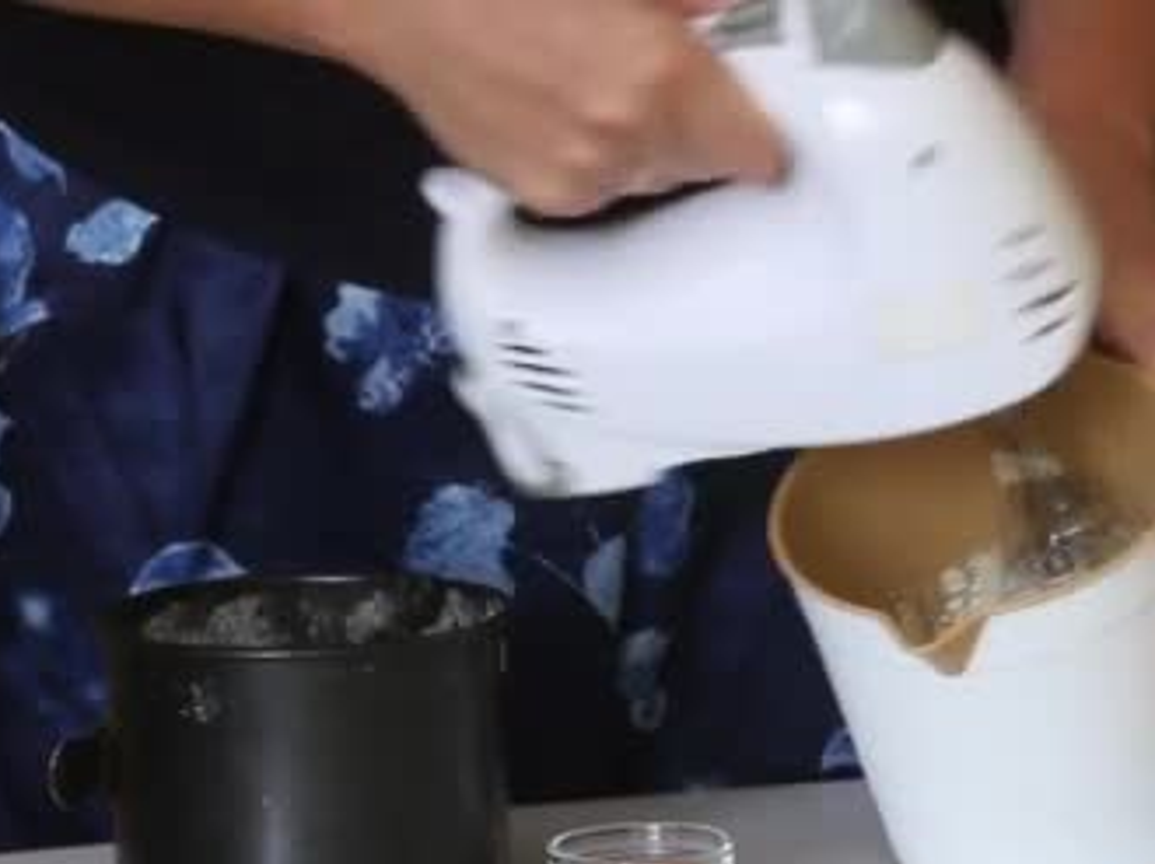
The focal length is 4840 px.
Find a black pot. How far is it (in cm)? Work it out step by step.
Pixel: (302, 774)
Opposite edges: (50, 771), (502, 778)
Size in pixels = √((502 − 50)² + (778 − 771)²) = 452 px
True size ≈ 16.8 cm
Depth = focal length × true size ÷ size in pixels = 4840 × 16.8 ÷ 452 = 179.9 cm
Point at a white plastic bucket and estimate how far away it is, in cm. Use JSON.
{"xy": [1044, 680], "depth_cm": 181.2}
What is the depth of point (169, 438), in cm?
203.6
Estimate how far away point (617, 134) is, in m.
1.725
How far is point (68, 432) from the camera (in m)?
2.047
